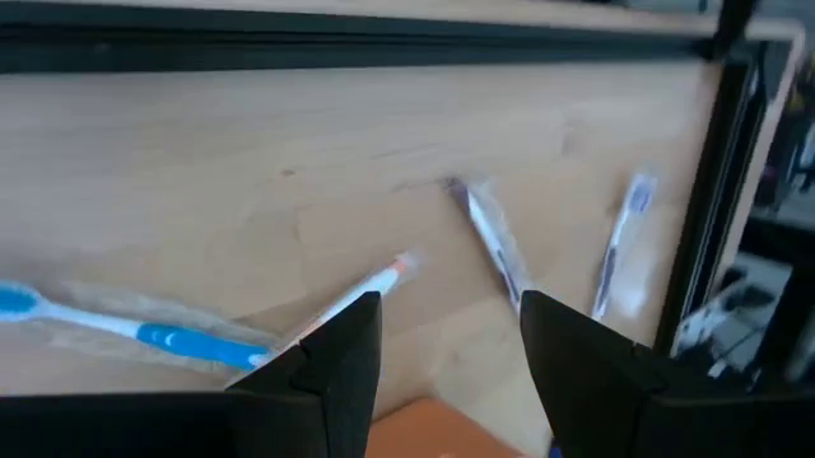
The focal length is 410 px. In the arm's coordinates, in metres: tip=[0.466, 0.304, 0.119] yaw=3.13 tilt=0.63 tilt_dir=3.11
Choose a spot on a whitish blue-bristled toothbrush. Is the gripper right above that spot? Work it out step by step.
Whitish blue-bristled toothbrush: at (23, 304)
Spot straight below the gripper: (295, 209)
Error right in the image ≈ -0.100 m
Error up in the image ≈ -0.015 m
Image right, in the arm's axes = (cos(yaw), sin(yaw)) = (cos(3.13), sin(3.13)) = (-1.000, 0.012)
Image up, in the arm's axes = (-sin(yaw), cos(yaw)) = (-0.012, -1.000)
Move = error right × image right + error up × image up = -0.100 × (-1.000, 0.012) + (-0.015) × (-0.012, -1.000) = (0.100, 0.014) m
New position = tip + move = (0.466, 0.304) + (0.100, 0.014) = (0.566, 0.318) m
Distance to move = √(0.100² + 0.014²) = 0.101 m
Lined up (within 0.02 m)? 0.101 ≥ 0.02, so no
